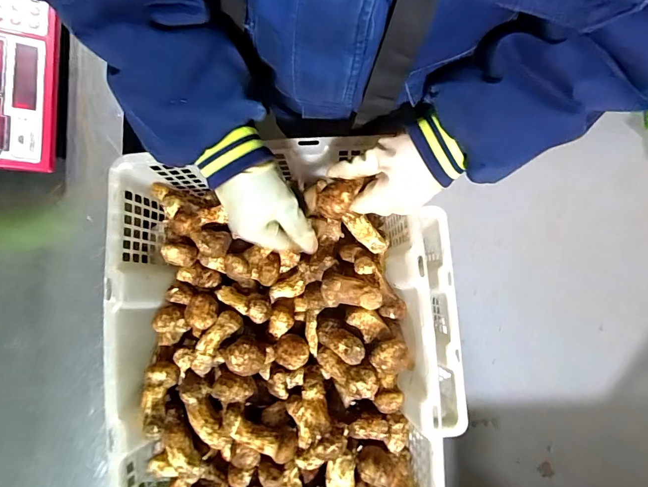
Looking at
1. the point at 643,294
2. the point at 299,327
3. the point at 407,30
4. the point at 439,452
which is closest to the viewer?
the point at 407,30

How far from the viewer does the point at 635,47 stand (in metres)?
0.252

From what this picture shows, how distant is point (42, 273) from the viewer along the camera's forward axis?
18.77 inches

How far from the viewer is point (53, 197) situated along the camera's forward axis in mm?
490

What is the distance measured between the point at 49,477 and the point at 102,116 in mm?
446

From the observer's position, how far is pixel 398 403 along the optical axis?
17.68 inches

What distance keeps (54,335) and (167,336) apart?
0.129m

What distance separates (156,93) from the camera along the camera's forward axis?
0.960 feet

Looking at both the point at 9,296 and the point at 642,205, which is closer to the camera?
the point at 9,296

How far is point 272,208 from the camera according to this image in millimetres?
351

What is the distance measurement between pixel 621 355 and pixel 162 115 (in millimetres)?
1452

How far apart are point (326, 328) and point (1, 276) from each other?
1.338 ft

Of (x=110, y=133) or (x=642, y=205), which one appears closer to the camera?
(x=110, y=133)

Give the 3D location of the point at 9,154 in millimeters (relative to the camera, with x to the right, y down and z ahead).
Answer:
(-362, -103, 447)

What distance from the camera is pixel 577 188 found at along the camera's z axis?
125.8 cm

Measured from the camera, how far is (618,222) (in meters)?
1.248

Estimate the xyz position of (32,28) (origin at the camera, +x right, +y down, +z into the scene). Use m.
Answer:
(-0.360, -0.266, 0.481)

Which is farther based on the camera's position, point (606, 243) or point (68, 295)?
point (606, 243)

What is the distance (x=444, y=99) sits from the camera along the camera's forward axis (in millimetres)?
305

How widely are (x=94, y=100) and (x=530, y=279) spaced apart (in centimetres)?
123.6

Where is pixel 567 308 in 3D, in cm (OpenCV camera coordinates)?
(79.2, 21.3, 118.2)

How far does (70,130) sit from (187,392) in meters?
0.369

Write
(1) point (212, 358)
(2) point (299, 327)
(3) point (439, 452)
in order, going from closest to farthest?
(3) point (439, 452), (1) point (212, 358), (2) point (299, 327)
